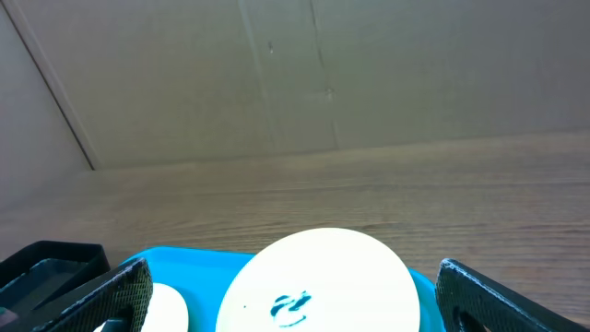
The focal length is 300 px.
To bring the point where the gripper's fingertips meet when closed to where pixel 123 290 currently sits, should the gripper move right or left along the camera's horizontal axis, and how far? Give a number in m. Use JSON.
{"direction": "left", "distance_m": 0.046}

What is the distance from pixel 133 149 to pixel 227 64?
1.447 feet

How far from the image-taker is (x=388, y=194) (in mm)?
463

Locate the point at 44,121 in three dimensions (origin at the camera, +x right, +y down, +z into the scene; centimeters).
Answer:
(-78.7, -13.8, 94.1)

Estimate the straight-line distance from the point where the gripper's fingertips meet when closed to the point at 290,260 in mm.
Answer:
257

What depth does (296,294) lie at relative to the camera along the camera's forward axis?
0.308 metres

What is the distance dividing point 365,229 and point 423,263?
0.294ft

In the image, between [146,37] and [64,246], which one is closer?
[64,246]

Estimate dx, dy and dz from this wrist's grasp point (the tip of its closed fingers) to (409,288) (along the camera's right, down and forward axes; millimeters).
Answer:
(101, 71, 159)

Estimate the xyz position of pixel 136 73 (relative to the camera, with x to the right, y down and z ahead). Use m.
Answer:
(-0.398, -0.234, 0.761)

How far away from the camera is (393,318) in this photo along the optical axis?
25.5 cm

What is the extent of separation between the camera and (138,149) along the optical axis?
883 mm

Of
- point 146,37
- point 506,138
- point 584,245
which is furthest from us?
point 146,37

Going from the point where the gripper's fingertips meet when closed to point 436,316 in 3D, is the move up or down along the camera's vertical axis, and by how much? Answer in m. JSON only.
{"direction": "down", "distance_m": 0.099}

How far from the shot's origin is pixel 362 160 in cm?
59.1

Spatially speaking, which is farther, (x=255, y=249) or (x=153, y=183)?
(x=153, y=183)

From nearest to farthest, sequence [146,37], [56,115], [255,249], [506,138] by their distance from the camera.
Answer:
1. [255,249]
2. [506,138]
3. [146,37]
4. [56,115]

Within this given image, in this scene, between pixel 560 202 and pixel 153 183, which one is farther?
pixel 153 183

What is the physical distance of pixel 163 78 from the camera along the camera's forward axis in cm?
74.0

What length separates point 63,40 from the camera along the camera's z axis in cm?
80.0

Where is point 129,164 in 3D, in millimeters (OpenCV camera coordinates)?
(-506, -1, 925)

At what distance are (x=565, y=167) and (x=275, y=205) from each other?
0.432 meters

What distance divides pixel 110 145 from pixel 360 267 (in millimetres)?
899

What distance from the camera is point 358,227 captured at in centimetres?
40.8

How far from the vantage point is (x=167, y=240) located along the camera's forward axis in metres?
0.490

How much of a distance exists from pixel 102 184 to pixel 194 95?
377mm

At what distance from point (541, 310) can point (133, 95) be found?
2.969ft
